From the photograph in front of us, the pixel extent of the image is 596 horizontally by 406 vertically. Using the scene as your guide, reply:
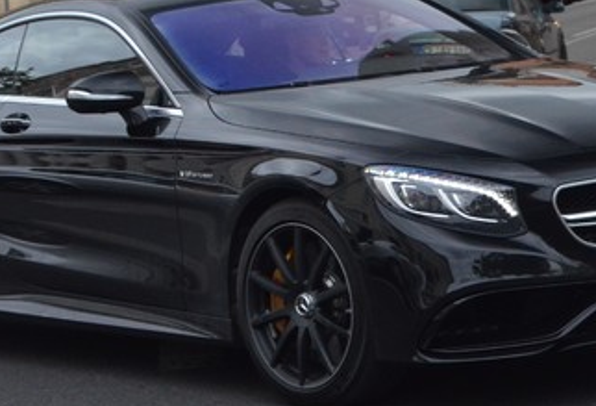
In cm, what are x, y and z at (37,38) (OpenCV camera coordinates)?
(-100, -63, 847)

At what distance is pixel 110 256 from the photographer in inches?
305

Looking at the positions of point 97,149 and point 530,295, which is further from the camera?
point 97,149

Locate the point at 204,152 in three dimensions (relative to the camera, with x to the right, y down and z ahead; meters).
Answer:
(-0.31, -0.16, 7.29)

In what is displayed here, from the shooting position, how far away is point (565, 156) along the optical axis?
21.6ft

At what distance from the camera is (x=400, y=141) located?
6.71m

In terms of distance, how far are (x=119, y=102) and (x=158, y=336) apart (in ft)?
2.66

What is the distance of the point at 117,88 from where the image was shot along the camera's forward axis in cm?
759

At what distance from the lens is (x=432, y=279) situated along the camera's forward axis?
21.3 feet

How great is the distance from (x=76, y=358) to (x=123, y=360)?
22cm

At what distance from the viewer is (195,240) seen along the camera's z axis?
733cm

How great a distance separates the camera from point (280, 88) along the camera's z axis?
7496 millimetres

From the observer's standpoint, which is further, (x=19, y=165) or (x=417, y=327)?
(x=19, y=165)

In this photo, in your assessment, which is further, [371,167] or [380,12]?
[380,12]

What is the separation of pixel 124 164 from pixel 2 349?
5.16 feet

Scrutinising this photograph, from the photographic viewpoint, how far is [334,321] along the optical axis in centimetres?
684

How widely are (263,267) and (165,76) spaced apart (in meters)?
0.93

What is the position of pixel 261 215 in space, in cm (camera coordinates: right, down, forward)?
(-12, 4, 707)

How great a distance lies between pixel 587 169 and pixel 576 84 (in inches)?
33.8

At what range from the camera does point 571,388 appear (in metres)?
7.07

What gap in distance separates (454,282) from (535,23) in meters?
16.8
